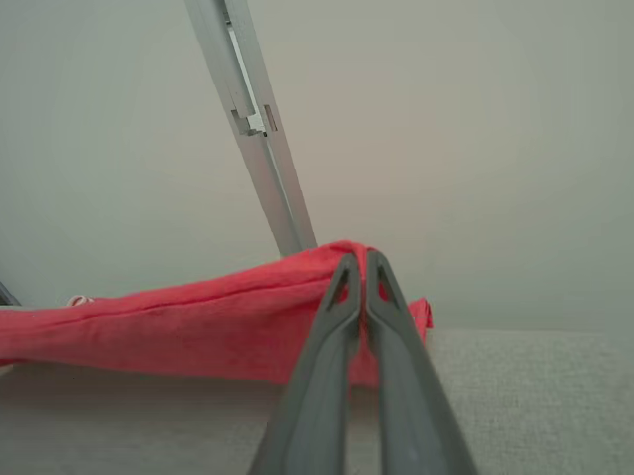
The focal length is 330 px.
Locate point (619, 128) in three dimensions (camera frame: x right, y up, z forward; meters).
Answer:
(0.345, 0.125, 0.328)

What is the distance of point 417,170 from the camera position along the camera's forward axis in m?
0.438

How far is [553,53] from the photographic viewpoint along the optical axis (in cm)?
31.7

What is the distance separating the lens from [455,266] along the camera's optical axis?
1.637 feet

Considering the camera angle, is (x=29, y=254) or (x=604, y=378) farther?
(x=29, y=254)

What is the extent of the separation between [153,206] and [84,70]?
24.1 centimetres

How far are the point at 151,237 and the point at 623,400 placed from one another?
2.462 ft

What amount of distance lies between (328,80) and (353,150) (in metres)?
0.095

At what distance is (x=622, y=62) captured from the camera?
0.298 metres

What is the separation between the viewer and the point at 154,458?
0.644 ft

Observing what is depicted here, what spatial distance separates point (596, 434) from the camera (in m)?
0.146

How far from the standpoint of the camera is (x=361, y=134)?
1.439 feet

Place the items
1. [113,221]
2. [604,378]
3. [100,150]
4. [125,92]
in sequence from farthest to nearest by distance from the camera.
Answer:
[113,221], [100,150], [125,92], [604,378]

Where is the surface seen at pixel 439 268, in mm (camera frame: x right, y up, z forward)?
(199, -50, 511)

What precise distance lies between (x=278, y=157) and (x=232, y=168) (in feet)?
0.289

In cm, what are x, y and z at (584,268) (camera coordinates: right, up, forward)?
(38.7, -4.5, 42.8)

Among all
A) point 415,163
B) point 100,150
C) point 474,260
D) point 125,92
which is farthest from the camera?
point 100,150

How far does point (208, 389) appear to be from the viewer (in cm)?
23.4

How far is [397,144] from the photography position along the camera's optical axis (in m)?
0.429

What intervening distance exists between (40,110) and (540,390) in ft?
2.720

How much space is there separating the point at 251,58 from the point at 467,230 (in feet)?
1.259

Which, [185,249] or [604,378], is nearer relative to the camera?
[604,378]

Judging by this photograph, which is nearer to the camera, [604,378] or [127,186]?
[604,378]
